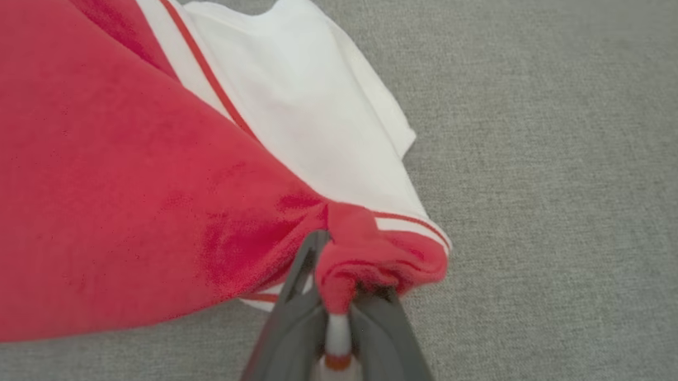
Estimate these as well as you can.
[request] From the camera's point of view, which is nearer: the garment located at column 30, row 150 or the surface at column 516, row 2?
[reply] The garment located at column 30, row 150.
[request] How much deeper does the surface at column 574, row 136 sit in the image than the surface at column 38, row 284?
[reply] 5.1 cm.
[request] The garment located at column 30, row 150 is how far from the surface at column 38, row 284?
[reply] 4.6 cm.
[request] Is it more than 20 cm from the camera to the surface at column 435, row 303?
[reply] Nope.
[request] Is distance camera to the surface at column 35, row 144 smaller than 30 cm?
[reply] Yep.
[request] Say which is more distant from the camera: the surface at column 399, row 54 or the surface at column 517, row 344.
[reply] The surface at column 399, row 54.
